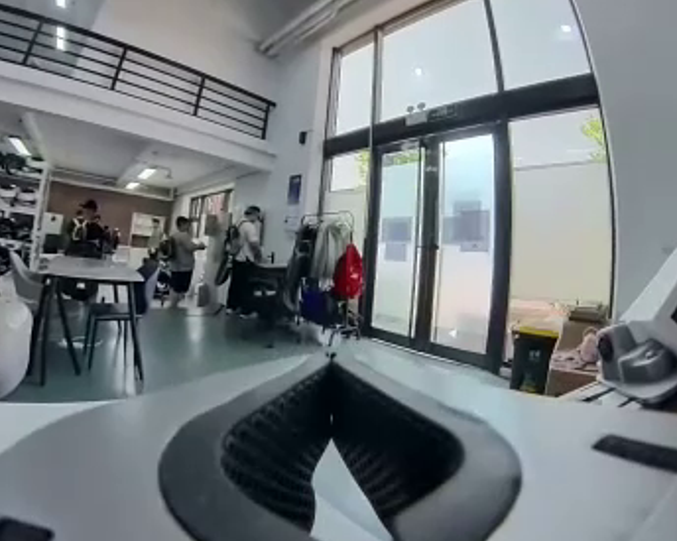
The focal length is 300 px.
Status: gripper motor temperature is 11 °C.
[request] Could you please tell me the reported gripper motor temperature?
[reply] The reported gripper motor temperature is 11 °C.
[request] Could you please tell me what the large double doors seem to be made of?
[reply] They seem to be made of glass panels set in dark frames, likely metal.
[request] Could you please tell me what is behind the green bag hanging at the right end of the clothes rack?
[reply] That item is red, not green.
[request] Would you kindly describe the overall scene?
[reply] This is a bright, high-ceilinged indoor space with a greenish floor, tall windows and a railed upper level. A few people stand in the background on the left, near tables and a rack of hanging clothes. A dark gripper fills the lower foreground.
[request] Guess how far the table at pixel x=85, y=272 is from the lens. In centimetres, please. Round it. Just the number.
[reply] 166
